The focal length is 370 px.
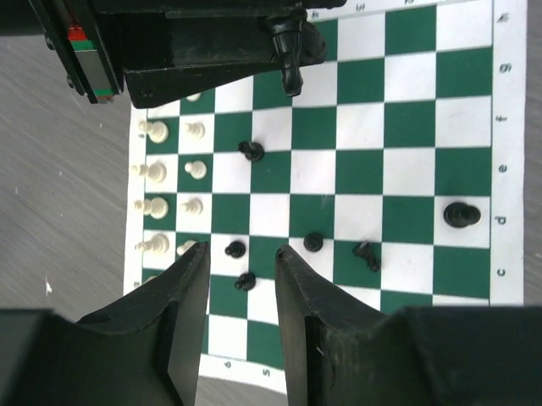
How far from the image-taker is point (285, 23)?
12.6 cm

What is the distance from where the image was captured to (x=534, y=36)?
0.27 metres

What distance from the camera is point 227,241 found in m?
0.33

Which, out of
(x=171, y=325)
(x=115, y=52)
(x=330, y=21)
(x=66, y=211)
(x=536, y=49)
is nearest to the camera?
(x=171, y=325)

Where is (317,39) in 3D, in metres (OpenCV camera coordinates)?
(0.018, -0.063, 0.144)

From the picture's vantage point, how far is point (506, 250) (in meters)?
0.27

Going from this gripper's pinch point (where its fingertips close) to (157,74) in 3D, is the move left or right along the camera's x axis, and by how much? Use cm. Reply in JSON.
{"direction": "left", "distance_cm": 3.1}

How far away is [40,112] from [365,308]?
445 mm

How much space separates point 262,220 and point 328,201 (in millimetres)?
58

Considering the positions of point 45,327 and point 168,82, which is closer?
point 45,327

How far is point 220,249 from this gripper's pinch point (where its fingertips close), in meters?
0.19

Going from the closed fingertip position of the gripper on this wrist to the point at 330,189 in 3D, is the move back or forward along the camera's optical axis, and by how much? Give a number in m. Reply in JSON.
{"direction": "forward", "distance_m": 0.157}

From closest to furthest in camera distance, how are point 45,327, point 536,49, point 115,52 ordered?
1. point 45,327
2. point 115,52
3. point 536,49

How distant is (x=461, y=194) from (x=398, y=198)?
0.04m

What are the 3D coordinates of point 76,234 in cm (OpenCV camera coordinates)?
(-20.9, 3.4, 37.9)

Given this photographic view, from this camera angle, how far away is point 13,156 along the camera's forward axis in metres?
0.41

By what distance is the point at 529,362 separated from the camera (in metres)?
0.03

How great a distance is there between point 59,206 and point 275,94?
26.5cm

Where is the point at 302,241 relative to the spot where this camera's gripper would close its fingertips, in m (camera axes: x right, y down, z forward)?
(0.039, 0.012, 0.160)

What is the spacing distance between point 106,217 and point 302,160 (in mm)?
211

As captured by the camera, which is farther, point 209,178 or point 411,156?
point 209,178

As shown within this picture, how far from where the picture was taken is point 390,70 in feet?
0.97

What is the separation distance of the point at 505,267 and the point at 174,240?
269mm

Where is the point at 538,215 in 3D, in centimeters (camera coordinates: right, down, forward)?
(18.6, 0.9, 26.6)

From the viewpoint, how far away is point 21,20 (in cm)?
12.9

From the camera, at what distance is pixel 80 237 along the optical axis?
1.238 feet

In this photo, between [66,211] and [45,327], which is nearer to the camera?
[45,327]
